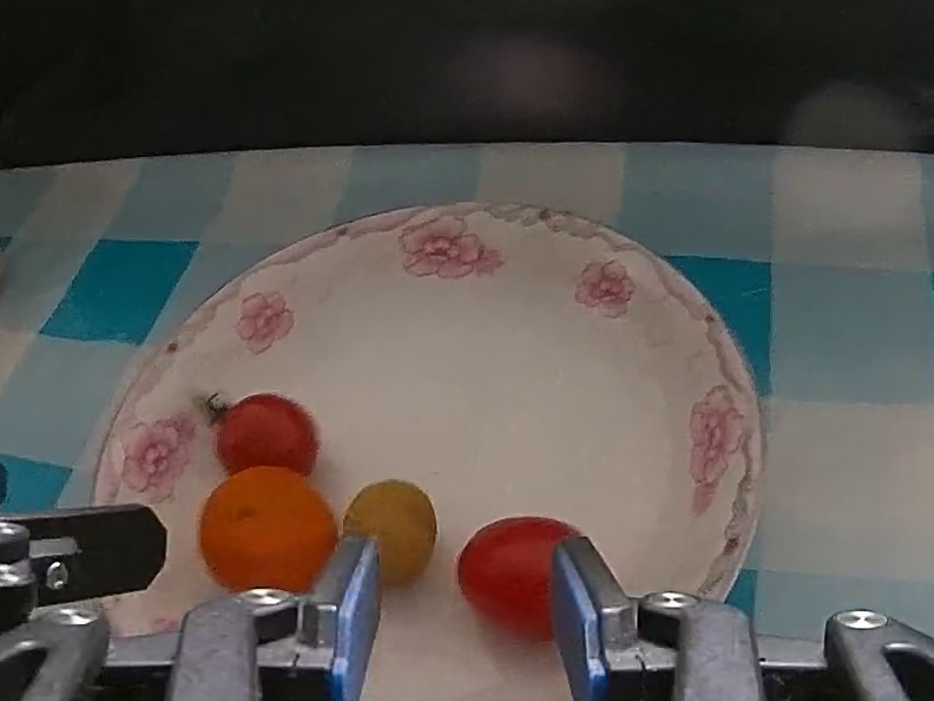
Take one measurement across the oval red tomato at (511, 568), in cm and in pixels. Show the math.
Actual size ~ 2.8 cm
Edge pixels: (497, 626), (525, 516)
Size in the image = sqrt((525 - 497)**2 + (626 - 516)**2) = 114 px
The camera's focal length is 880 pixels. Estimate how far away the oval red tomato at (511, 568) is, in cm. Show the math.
Distance from the camera = focal length * actual size / size in the image = 880 * 2.8 / 114 = 21.6 cm
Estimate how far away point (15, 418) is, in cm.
30.4
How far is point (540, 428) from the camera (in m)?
0.25
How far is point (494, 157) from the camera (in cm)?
33.7
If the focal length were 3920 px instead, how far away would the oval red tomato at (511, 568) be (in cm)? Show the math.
Distance from the camera = focal length * actual size / size in the image = 3920 * 2.8 / 114 = 96.3 cm
